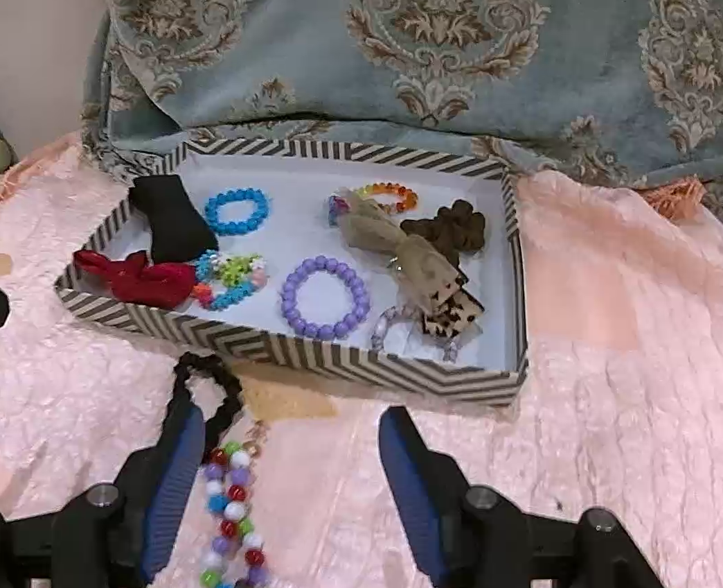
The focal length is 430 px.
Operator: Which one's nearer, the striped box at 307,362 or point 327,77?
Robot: The striped box at 307,362.
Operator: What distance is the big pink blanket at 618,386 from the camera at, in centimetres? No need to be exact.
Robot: I'd estimate 24 centimetres.
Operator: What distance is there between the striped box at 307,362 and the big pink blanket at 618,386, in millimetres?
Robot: Somewhere around 203 millimetres.
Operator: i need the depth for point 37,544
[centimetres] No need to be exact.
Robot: About 5 centimetres from the camera.
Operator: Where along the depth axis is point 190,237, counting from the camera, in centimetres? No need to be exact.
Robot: About 31 centimetres.
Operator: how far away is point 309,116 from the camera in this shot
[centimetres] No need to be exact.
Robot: I'd say 43 centimetres.
